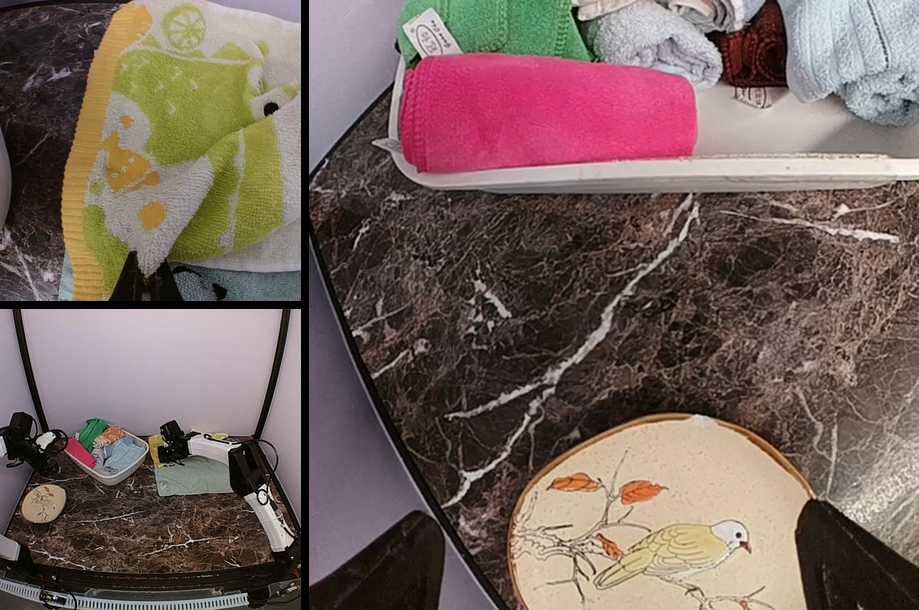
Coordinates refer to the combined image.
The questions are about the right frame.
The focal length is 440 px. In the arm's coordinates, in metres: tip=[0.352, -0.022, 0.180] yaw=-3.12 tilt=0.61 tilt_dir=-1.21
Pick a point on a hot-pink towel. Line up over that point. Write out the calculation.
Hot-pink towel: pixel (547, 112)
Where the gripper would land: (680, 440)
Error right in the image ≈ -0.049 m
Error up in the image ≈ 0.162 m
Image right, in the arm's axes = (cos(yaw), sin(yaw)) = (cos(-3.12), sin(-3.12)) = (-1.000, -0.022)
Image up, in the arm's axes = (-sin(yaw), cos(yaw)) = (0.022, -1.000)
Move = error right × image right + error up × image up = -0.049 × (-1.000, -0.022) + 0.162 × (0.022, -1.000) = (0.053, -0.161) m
Goal = tip + move = (0.352, -0.022) + (0.053, -0.161) = (0.405, -0.183) m
Distance to move = √(0.053² + (-0.161)²) = 0.169 m
Lined up already (within 0.02 m)? 0.169 ≥ 0.02, so no
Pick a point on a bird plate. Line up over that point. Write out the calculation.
Bird plate: pixel (660, 508)
Where the gripper would land: (680, 440)
Error right in the image ≈ -0.013 m
Error up in the image ≈ -0.045 m
Image right, in the arm's axes = (cos(yaw), sin(yaw)) = (cos(-3.12), sin(-3.12)) = (-1.000, -0.022)
Image up, in the arm's axes = (-sin(yaw), cos(yaw)) = (0.022, -1.000)
Move = error right × image right + error up × image up = -0.013 × (-1.000, -0.022) + (-0.045) × (0.022, -1.000) = (0.012, 0.045) m
Goal = tip + move = (0.352, -0.022) + (0.012, 0.045) = (0.364, 0.023) m
Distance to move = √(0.012² + 0.045²) = 0.047 m
Lined up already (within 0.02 m)? 0.047 ≥ 0.02, so no
